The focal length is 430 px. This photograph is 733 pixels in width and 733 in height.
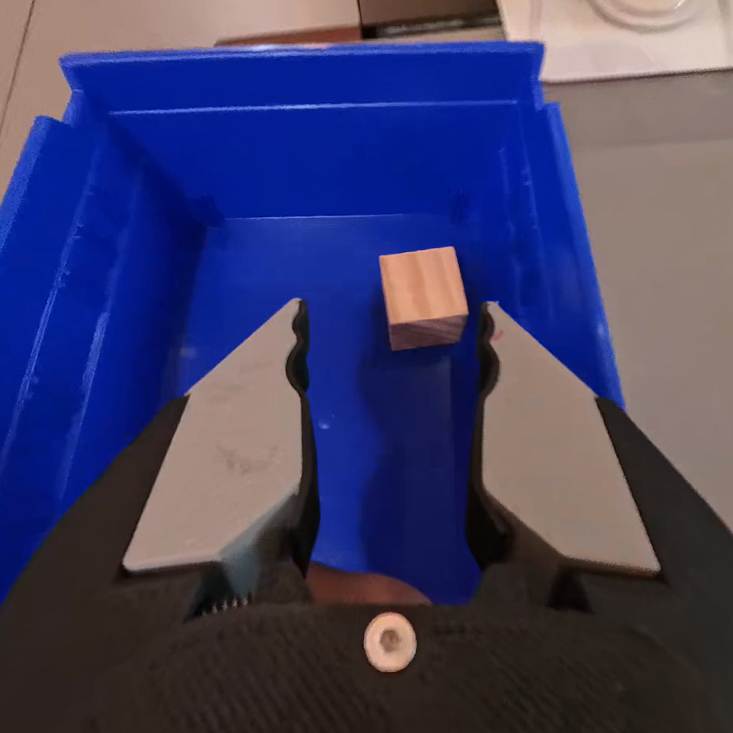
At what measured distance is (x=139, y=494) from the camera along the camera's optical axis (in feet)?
0.246

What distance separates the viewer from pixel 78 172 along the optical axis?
0.195m

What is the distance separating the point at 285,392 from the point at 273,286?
179 mm

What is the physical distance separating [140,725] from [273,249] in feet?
0.821

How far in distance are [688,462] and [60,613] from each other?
255mm

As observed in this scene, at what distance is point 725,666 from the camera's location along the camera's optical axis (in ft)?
0.167

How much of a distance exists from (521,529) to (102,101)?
25.3 centimetres

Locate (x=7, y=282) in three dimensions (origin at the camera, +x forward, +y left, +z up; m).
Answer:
(0.166, 0.131, 0.032)

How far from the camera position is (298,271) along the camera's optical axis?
0.263m

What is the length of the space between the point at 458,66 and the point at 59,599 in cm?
21.9

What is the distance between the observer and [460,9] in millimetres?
325

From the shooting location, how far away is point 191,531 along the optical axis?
6.9 cm

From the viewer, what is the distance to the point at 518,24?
30.9 cm

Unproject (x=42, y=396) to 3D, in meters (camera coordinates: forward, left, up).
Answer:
(0.179, 0.126, -0.010)

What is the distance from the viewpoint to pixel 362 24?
0.329 meters

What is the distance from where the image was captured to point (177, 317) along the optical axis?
26.0 centimetres

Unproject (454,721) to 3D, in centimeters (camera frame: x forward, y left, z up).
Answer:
(4.6, -0.9, -3.6)

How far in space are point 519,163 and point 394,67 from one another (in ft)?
0.233
